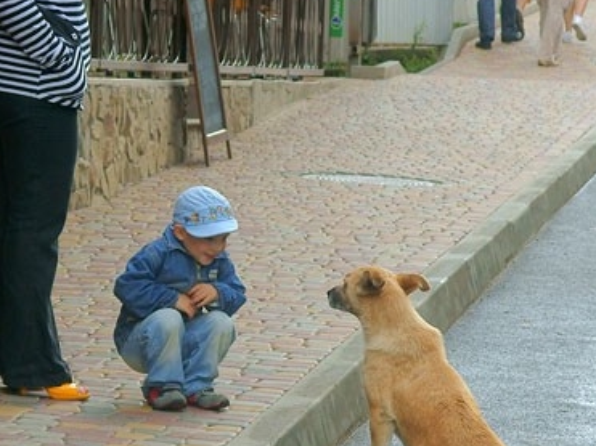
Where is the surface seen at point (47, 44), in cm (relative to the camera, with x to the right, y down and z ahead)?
(-82, -59, 711)

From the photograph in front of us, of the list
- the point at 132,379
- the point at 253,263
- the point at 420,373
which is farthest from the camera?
the point at 253,263

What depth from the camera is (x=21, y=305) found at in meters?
7.41

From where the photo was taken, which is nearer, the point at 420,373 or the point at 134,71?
the point at 420,373

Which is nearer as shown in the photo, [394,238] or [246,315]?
[246,315]

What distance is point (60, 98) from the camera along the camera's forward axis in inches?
286

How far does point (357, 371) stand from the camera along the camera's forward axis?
316 inches

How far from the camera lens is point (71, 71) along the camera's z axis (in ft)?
23.8

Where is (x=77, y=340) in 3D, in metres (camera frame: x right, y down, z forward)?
(-0.87, 0.47, 8.62)

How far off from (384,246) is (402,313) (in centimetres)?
437

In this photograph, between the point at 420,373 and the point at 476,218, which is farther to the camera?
the point at 476,218

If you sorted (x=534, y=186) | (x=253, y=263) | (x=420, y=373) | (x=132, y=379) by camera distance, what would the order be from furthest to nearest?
(x=534, y=186)
(x=253, y=263)
(x=132, y=379)
(x=420, y=373)

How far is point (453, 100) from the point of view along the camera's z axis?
717 inches

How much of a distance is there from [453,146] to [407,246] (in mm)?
4611

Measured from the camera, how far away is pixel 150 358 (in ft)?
23.8

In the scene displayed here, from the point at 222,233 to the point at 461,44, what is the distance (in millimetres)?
15474

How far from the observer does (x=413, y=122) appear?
16.8 metres

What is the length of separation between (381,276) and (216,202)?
725 millimetres

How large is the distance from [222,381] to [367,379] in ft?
4.23

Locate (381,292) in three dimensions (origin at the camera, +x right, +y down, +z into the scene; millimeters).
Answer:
(257, 215, 6704)

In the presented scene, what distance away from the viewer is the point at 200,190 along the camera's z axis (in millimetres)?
7216

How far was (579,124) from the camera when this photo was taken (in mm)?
16619

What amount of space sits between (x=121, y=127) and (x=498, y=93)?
20.0 ft
